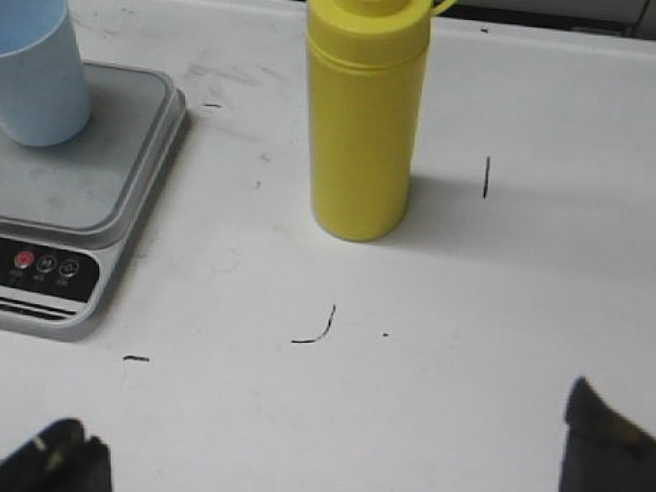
1. vertical offset of the cup at (3, 27) from the tool axis in the tool frame, in cm? No need to be exact. Number only. Positive means up.
+6
2. How far across, left or right, is the cup at (3, 27) from the jaws, in cm? No need to be exact. Number only. Use signs: + is left.
+19
3. what depth is the bottle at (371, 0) at
I need it in cm. No need to be exact. Number only.
32
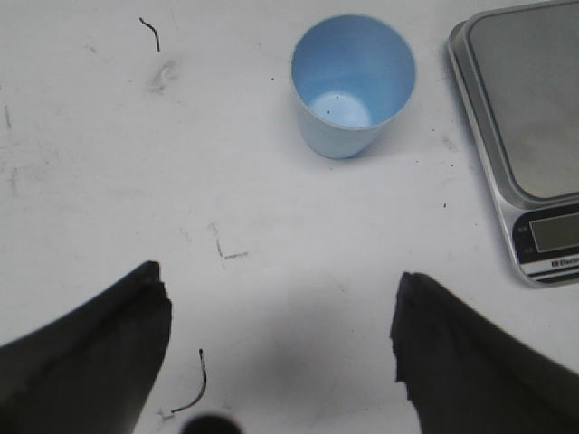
4. vertical offset of the scale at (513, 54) from the tool axis in the tool frame, in cm? No need to be exact. Number only. Positive means up.
+6
5. How far across, left or right, is the cup from the jaws, in cm? No need to be exact. Number only. Count left as positive.
-5
6. what depth is the cup at
I need it in cm. No need to be exact. Number only.
31
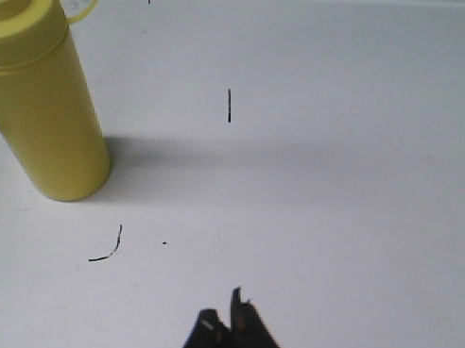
7. vertical offset of the bottle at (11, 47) from the tool axis in the tool frame, in cm? No need to be exact. Number only. Count up as positive.
+7
8. How far across, left or right, is the bottle from the jaws, in cm? No need to be exact. Number only. Use signs: + is left.
+10
9. what depth is the bottle at
I need it in cm. No need to be exact. Number only.
23
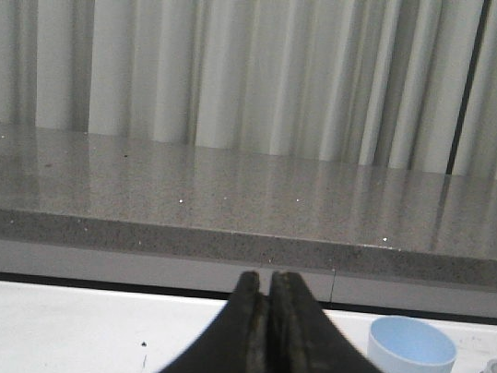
10. vertical offset of the cup from the tool axis in the tool frame, in cm? No need to be exact. Number only. Count up as positive.
-21
11. How far across, left or right, is the cup from the jaws, in cm? No need to be exact. Number only. Use signs: + is left.
-13
12. what depth is the cup at
I need it in cm. No need to be exact. Number only.
44
